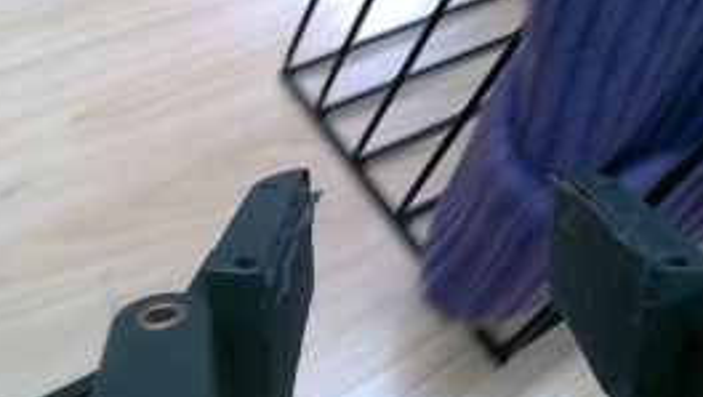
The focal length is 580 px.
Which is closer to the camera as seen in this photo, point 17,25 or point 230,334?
point 230,334

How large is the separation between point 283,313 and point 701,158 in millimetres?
120

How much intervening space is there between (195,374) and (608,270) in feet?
0.185

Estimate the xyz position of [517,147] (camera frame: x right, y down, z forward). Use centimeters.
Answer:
(4.2, -1.3, 14.5)

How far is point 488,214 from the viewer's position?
0.498ft

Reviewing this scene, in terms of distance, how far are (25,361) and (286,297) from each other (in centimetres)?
15.3

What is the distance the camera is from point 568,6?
4.84 inches

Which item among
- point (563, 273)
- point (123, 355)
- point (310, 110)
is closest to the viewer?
point (123, 355)

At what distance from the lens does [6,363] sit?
19.1 cm

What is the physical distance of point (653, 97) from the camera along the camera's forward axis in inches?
5.20

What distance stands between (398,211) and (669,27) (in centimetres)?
12.4

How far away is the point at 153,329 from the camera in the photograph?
6.7cm

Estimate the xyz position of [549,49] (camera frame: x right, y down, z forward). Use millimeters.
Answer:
(45, -34, 129)

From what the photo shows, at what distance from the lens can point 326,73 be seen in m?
0.274

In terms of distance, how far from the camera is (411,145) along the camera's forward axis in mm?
249

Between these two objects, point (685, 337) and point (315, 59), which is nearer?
point (685, 337)

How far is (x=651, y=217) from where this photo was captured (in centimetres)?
8.0

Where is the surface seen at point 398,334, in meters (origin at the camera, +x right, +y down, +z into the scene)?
(0.016, 0.047, 0.201)

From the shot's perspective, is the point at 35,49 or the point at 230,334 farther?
the point at 35,49

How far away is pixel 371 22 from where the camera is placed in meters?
0.297

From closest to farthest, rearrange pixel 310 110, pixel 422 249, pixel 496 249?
pixel 496 249, pixel 422 249, pixel 310 110

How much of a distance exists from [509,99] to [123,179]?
0.160 meters

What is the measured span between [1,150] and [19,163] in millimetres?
12
